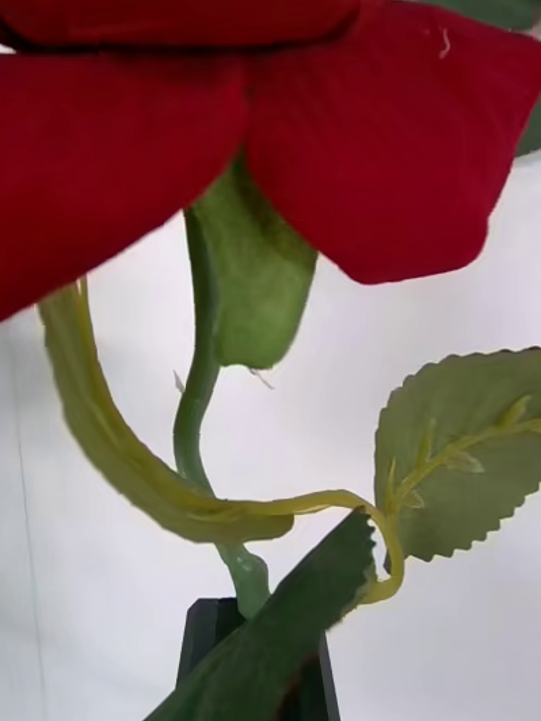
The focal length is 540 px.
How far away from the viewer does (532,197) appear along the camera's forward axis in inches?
8.02

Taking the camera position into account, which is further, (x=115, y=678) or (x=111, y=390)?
(x=115, y=678)

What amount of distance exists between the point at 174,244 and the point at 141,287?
0.024m

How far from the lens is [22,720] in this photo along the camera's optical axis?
29.4 cm

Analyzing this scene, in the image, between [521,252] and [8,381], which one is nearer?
[521,252]

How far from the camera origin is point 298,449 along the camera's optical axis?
9.36 inches

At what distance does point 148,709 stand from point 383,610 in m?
0.139

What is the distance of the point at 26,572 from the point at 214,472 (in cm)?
11.8

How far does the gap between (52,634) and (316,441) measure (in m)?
0.179

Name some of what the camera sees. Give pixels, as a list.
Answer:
- curling leaf (476, 449)

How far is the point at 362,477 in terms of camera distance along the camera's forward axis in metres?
0.238

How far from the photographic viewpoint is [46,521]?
0.259m

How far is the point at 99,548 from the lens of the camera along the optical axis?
26.0cm

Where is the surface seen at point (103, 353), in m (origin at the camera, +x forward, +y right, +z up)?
(0.235, -0.074, 0.003)

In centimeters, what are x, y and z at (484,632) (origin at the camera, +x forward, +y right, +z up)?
(25.2, 9.9, -12.6)

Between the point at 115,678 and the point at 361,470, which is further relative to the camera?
the point at 115,678

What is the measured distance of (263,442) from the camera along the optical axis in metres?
0.238

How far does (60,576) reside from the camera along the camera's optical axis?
0.267 meters
